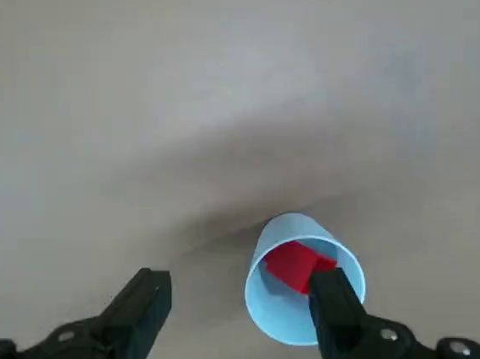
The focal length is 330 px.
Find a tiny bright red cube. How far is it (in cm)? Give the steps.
Pixel: (295, 265)
Endpoints: (288, 285), (307, 246)
Size in pixels = sqrt((307 - 288)^2 + (285 - 246)^2) = 43 px
Physical size ≈ 3.1 cm
Distance from the camera = focal length * physical size / size in pixels = 330 * 3.1 / 43 = 23.8 cm
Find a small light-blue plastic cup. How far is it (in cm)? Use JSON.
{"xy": [282, 319], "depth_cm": 23.0}
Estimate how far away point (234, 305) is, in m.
0.295
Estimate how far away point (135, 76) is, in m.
0.257
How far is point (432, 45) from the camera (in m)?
0.263
